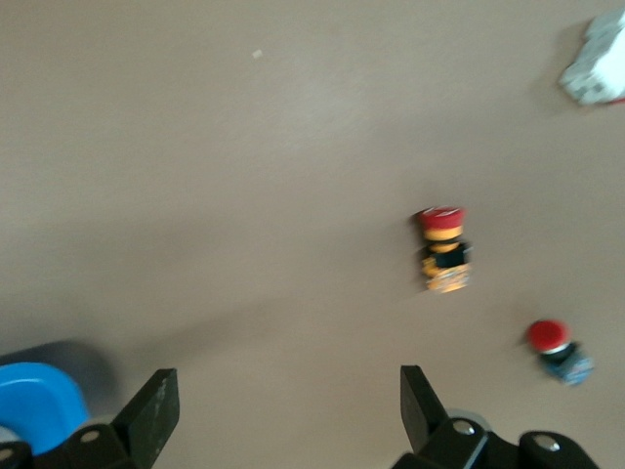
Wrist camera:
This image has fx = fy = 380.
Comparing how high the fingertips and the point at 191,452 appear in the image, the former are higher.
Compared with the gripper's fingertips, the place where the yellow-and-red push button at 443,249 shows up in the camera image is higher.
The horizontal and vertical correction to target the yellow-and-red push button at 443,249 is 0.133 m right and 0.025 m up.
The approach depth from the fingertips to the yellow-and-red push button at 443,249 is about 0.191 m.
